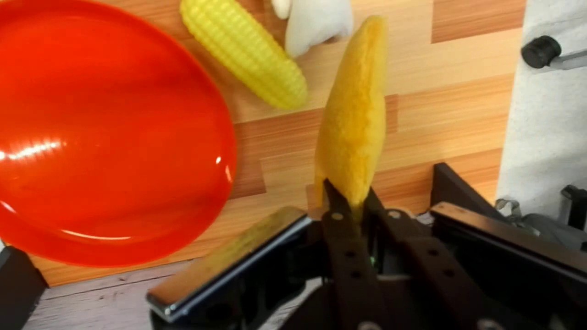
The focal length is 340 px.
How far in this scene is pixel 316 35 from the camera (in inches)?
7.70

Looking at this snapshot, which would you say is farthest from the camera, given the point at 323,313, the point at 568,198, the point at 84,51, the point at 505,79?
the point at 568,198

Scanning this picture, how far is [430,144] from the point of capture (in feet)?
0.878

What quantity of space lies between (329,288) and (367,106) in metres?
0.070

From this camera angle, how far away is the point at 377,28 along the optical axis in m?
0.134

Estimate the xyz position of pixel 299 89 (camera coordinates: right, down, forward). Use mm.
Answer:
(3, -48, 212)

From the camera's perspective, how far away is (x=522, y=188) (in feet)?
3.146

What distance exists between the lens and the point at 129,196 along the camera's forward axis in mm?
254

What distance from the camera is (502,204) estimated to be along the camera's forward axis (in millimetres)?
977

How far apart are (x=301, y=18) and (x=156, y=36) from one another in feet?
0.292

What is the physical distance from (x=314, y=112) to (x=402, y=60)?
70mm

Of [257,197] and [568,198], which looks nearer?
[257,197]

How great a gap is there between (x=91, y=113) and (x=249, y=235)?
0.576 ft

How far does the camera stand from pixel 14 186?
241 millimetres

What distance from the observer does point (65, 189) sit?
0.247 metres

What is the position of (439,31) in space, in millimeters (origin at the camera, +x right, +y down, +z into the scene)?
(99, -92, 230)

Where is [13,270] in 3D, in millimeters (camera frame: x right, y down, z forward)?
(-222, 83, 267)

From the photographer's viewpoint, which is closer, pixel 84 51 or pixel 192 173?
pixel 84 51

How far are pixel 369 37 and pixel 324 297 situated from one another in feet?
0.323

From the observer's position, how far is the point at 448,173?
0.260 m

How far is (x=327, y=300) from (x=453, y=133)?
22.1 centimetres

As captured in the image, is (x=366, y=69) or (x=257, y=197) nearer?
(x=366, y=69)

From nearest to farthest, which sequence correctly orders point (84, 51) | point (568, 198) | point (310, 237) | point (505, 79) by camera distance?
point (310, 237), point (84, 51), point (505, 79), point (568, 198)
